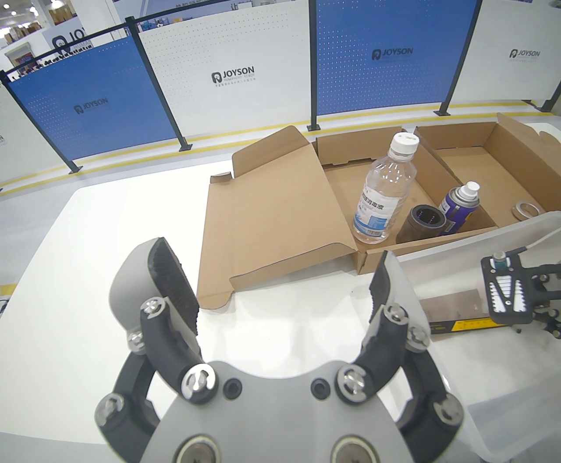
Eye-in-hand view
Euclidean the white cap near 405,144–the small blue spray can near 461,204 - 138 mm
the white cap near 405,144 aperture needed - 31 mm
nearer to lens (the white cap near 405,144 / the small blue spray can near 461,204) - the white cap
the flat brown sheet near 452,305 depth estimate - 295 mm
